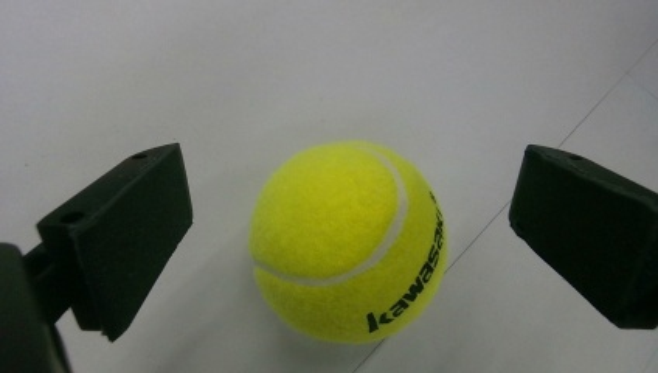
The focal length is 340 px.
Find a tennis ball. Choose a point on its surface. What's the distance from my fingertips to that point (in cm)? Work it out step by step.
Where the fingertips would meet: at (344, 172), depth ≈ 10.8 cm
Tennis ball: at (348, 233), depth ≈ 8.5 cm
Ahead = object depth - fingertip depth = 8.5 - 10.8 = -2.3 cm
Right of the fingertips ≈ 0.0 cm
Down from the fingertips ≈ 1.7 cm
Straight-line distance = √(ahead² + right² + down²) = √((-2.3)² + 0.0² + 1.7²) = 2.9 cm
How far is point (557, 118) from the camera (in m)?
0.184
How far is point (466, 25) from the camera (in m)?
0.194
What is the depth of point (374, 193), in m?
0.089
